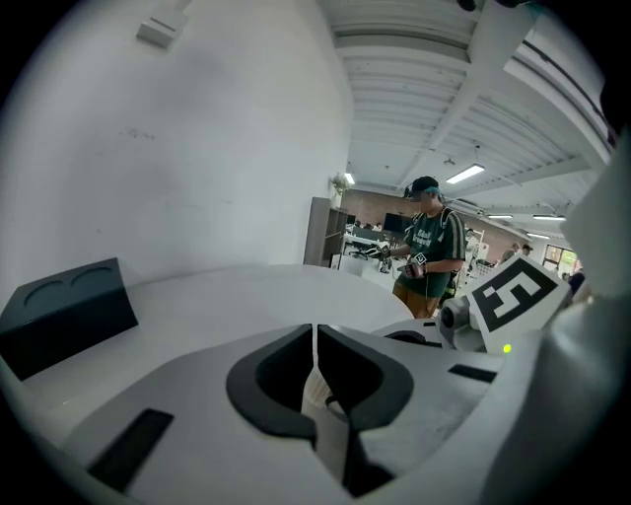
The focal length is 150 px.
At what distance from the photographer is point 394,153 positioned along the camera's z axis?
2729 millimetres

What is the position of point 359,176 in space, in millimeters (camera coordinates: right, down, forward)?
(1394, -2444, 4338)

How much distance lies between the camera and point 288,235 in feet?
2.652

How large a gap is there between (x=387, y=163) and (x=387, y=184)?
0.935 metres

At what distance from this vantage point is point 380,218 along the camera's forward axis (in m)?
4.206

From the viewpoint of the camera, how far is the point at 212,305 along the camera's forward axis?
24.3 centimetres

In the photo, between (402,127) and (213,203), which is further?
(402,127)

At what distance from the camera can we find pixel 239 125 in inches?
13.40

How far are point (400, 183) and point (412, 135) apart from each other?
80.61 inches

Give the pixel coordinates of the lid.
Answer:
(320,400)

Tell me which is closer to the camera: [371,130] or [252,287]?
[252,287]

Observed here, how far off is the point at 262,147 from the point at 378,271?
362.3 centimetres

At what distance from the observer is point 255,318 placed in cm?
24.2

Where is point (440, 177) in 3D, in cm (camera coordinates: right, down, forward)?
(319.2, -194.1, 291.3)

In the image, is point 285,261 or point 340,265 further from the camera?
point 340,265

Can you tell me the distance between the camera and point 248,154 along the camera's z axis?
41.7cm

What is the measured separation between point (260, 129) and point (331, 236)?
94.5 centimetres

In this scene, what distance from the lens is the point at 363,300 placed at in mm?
357
